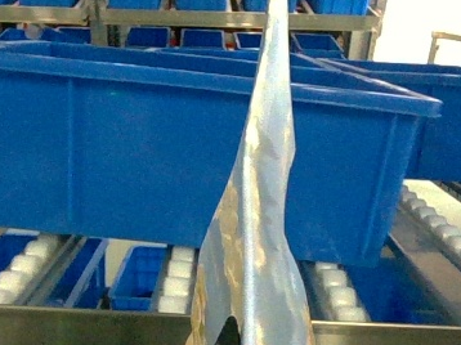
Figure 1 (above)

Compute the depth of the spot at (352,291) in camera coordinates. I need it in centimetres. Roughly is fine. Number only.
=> 49
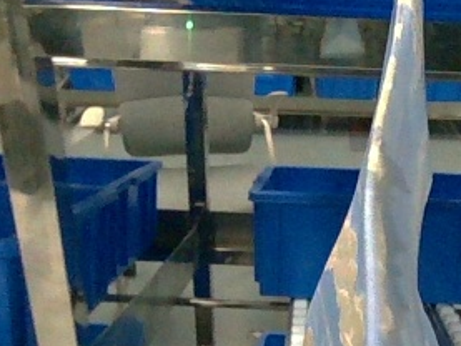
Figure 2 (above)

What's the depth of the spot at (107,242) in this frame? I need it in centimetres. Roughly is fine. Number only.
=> 105
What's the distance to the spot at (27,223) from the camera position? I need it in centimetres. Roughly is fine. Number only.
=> 59
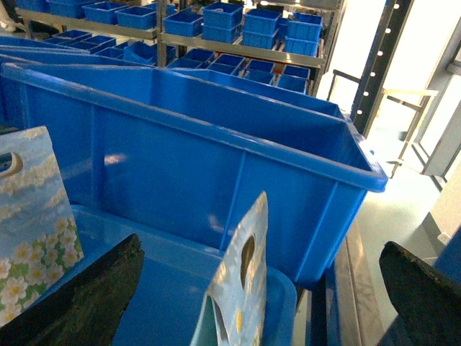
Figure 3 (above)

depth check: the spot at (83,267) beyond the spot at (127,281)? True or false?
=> True.
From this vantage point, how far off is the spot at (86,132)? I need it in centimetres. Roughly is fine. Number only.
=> 35
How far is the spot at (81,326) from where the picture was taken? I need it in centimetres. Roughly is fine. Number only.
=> 7
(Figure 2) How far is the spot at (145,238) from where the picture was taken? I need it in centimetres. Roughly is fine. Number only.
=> 127
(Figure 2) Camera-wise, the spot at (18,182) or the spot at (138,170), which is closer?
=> spot at (18,182)
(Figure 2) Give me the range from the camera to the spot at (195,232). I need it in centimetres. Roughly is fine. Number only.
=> 130
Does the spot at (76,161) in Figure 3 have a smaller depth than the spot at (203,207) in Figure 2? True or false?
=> True.
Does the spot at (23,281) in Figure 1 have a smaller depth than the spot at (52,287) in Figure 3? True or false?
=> False.
